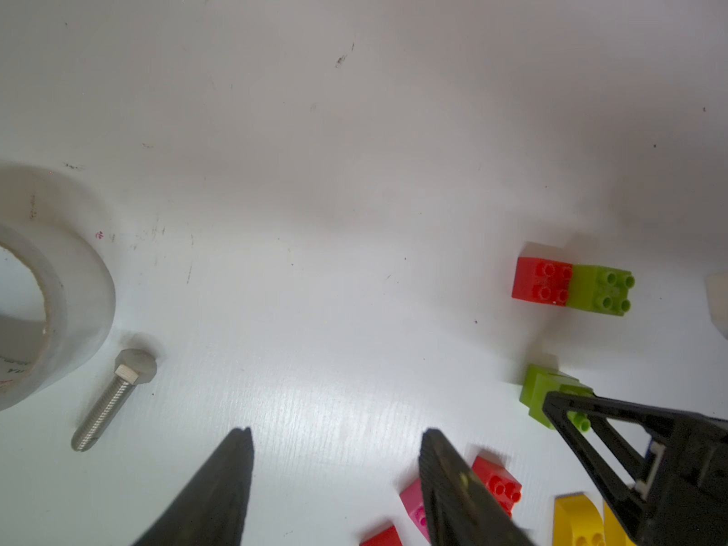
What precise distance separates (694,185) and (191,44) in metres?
0.429

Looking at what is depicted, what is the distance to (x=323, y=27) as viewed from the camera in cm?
20.8

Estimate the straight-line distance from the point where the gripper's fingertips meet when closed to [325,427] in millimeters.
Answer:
147

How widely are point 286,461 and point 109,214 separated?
0.660 feet

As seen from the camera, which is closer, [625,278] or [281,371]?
[281,371]

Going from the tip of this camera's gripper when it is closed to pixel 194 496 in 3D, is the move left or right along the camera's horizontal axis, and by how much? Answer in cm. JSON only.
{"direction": "left", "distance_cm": 2.9}

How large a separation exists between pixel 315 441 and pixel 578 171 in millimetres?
294

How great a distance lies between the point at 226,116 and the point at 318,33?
8.3cm

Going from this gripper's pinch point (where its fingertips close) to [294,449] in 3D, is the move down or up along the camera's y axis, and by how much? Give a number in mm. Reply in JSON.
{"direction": "down", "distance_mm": 72}

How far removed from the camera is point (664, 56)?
286mm

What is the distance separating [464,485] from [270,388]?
0.172 metres

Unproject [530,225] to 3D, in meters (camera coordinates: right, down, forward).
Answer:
(0.134, -0.036, 0.262)

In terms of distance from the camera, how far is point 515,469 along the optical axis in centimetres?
27.5

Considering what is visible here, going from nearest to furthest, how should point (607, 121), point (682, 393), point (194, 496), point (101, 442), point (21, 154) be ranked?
point (194, 496)
point (21, 154)
point (101, 442)
point (607, 121)
point (682, 393)

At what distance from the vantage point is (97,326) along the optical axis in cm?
16.9

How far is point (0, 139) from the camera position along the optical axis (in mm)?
162

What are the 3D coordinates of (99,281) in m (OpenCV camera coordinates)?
(-0.162, 0.005, 0.171)

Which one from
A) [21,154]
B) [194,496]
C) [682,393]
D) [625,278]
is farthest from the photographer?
[682,393]

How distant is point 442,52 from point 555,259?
0.589ft

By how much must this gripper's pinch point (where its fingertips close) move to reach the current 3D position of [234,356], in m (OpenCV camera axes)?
(-0.083, 0.005, 0.112)

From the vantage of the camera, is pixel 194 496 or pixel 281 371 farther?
pixel 281 371

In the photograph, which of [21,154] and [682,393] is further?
[682,393]

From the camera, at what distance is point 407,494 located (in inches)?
9.61

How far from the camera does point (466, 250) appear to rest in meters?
0.248

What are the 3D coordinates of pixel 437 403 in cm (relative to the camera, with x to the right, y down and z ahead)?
(5.7, 9.8, 25.1)

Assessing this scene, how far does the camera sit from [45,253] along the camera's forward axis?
13.8 centimetres

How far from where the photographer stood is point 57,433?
180 millimetres
